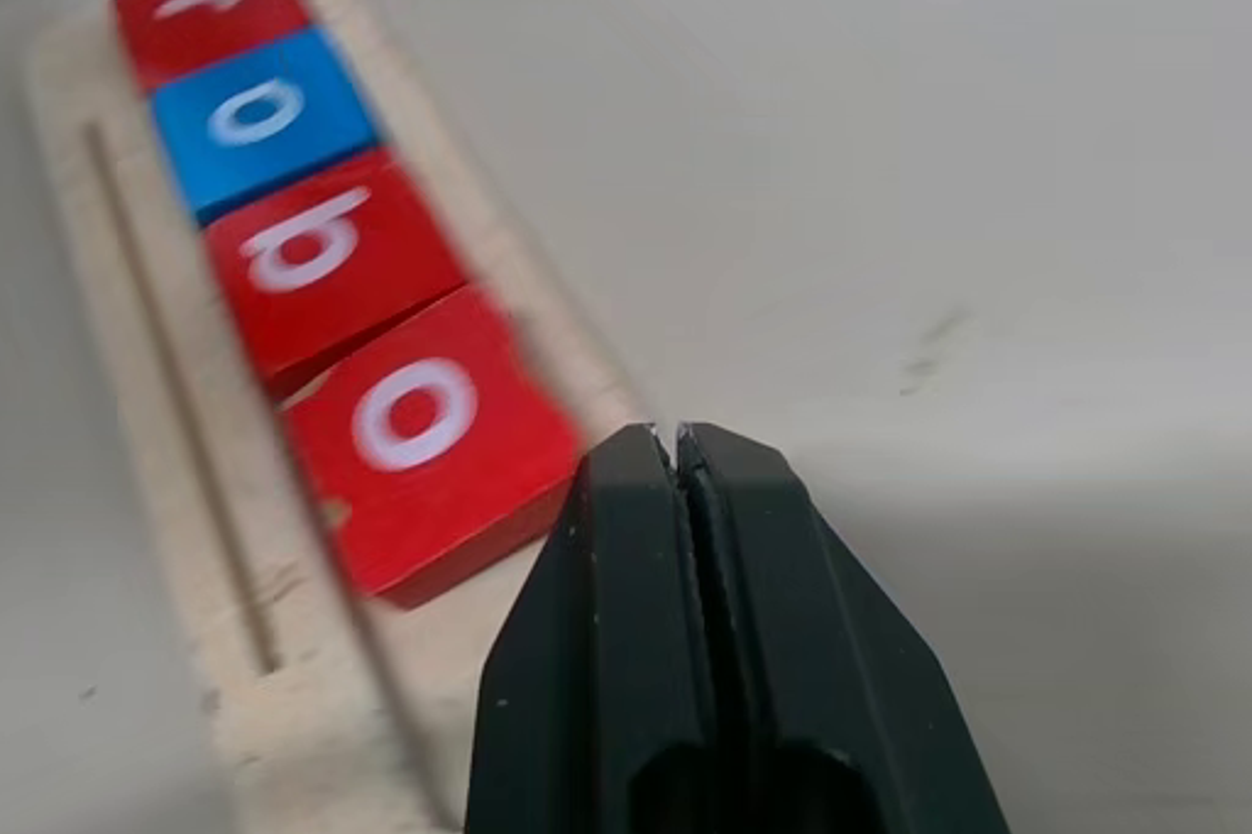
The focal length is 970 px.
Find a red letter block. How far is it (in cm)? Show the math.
Position in the image: (436, 456)
Edges: (328, 514), (536, 389)
Apparent size = √((536 - 328)² + (514 - 389)²) = 243 px
Real size ≈ 2.9 cm
Depth = focal length × real size / apparent size = 970 × 2.9 / 243 = 11.6 cm
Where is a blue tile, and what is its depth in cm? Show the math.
Position in the image: (262, 118)
Edges: (172, 161), (347, 78)
Apparent size = √((347 - 172)² + (161 - 78)²) = 194 px
Real size ≈ 3.0 cm
Depth = focal length × real size / apparent size = 970 × 3.0 / 194 = 15.0 cm
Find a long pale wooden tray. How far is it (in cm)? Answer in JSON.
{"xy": [338, 698], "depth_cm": 10.8}
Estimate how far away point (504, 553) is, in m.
0.114
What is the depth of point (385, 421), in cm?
11.9
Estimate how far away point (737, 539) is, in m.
0.075
